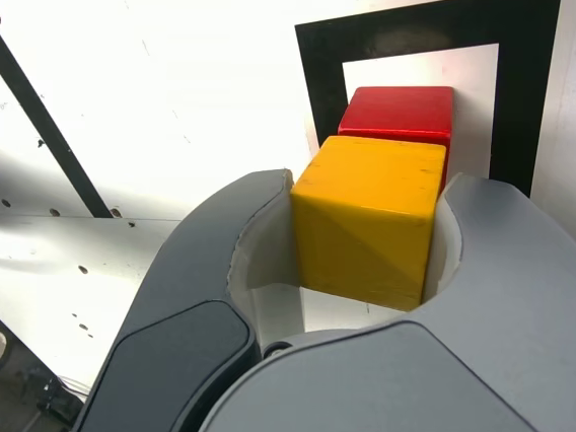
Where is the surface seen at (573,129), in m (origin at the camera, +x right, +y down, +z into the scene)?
(0.117, -0.036, 0.159)

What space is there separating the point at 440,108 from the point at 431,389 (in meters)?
0.118

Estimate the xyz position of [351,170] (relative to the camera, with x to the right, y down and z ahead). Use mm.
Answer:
(18, -13, 114)

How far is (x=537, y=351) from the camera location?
5.7 centimetres

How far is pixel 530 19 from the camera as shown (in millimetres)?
140

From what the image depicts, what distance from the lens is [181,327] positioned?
0.072 m

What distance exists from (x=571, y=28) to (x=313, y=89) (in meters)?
0.100

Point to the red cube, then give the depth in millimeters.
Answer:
[398,115], 143 millimeters

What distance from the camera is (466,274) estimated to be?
7.0cm

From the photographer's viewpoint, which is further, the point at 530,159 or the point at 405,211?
the point at 530,159

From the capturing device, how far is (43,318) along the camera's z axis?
46.1 centimetres

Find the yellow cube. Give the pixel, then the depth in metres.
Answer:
(366, 220), 0.102 metres

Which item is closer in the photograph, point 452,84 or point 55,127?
point 452,84

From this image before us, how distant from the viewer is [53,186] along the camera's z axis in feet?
0.962

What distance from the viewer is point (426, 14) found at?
5.89 inches

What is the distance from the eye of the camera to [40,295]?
0.423m

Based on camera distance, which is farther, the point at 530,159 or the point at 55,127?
the point at 55,127

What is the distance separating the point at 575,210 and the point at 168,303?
0.618 ft

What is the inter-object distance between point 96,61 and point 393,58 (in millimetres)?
155
